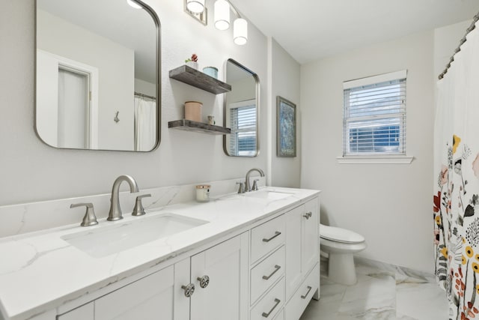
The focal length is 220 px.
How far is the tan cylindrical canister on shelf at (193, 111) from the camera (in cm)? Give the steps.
Edges: (193, 101), (193, 121)
Actual size ≈ 12.6 cm
Size in the image = 121 - 101 = 20 px
Distance from the camera = focal length · actual size / size in the image = 220 · 12.6 / 20 = 138.6 cm
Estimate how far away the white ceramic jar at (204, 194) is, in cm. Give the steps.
Edges: (203, 184), (203, 202)
Actual size ≈ 10.8 cm
Size in the image = 202 - 184 = 18 px
Distance from the camera = focal length · actual size / size in the image = 220 · 10.8 / 18 = 132.0 cm
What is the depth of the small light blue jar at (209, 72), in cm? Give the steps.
Edges: (202, 68), (218, 75)
Actual size ≈ 11.2 cm
Size in the image = √((218 - 202)² + (75 - 68)²) = 17 px
Distance from the camera = focal length · actual size / size in the image = 220 · 11.2 / 17 = 144.9 cm
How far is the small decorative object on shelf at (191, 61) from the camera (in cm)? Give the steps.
Edges: (193, 53), (193, 68)
Actual size ≈ 9.4 cm
Size in the image = 68 - 53 = 15 px
Distance from the camera = focal length · actual size / size in the image = 220 · 9.4 / 15 = 137.9 cm
